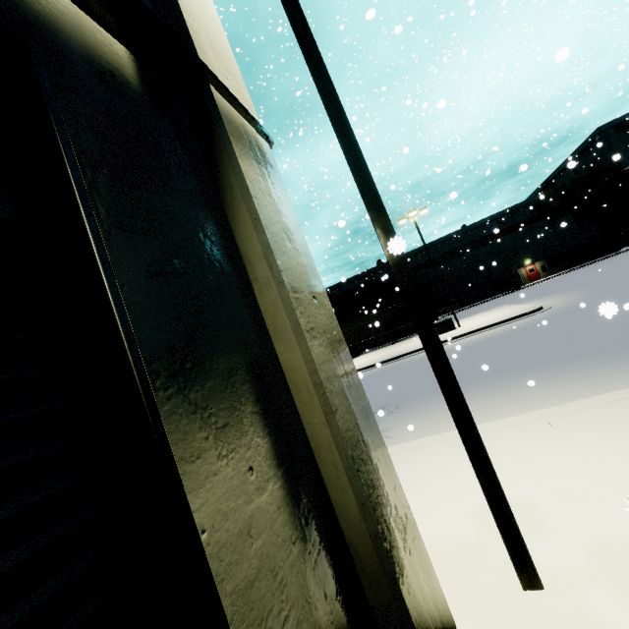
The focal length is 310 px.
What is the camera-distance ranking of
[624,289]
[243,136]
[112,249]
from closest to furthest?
[112,249], [243,136], [624,289]

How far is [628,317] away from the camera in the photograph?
36.8 feet

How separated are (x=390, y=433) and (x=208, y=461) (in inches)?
336

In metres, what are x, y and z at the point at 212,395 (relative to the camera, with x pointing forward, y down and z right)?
(1.40, 0.36, -0.45)

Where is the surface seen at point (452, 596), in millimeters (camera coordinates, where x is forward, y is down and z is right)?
(3156, 2826, 1386)

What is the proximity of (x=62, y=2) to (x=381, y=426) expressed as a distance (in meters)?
10.2

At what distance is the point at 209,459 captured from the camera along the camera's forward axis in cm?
125

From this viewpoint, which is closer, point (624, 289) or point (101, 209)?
point (101, 209)

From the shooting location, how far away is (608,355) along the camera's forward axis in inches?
336

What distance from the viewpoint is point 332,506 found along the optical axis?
6.51 feet

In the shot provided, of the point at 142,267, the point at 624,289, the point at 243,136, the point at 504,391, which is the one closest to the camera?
the point at 142,267

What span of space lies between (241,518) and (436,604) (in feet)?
7.21

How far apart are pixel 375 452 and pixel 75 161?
8.31ft

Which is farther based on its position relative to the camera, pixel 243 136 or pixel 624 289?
pixel 624 289

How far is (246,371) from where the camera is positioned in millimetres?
1696

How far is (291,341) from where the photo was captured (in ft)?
6.70

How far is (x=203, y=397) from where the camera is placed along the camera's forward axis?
53.0 inches

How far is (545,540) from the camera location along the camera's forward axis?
11.1 ft

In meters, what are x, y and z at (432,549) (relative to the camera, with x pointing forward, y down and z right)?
(3.83, 2.87, 1.44)

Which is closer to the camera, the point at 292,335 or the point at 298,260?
the point at 292,335

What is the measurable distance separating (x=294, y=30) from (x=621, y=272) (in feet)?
97.1

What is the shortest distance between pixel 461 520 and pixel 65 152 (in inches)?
209

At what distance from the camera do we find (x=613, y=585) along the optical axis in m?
2.71
